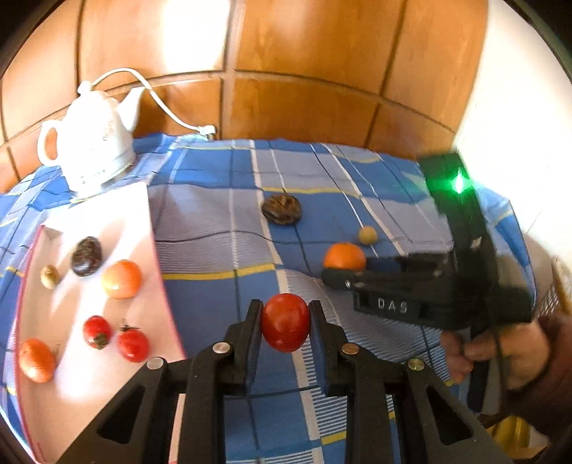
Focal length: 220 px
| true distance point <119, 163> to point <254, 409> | 39.9 cm |
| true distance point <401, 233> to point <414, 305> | 22.7 cm |
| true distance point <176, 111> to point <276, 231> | 39.2 cm |
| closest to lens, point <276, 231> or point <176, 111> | Point <276, 231> |
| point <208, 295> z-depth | 18.2 cm |
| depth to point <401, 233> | 29.8 cm |
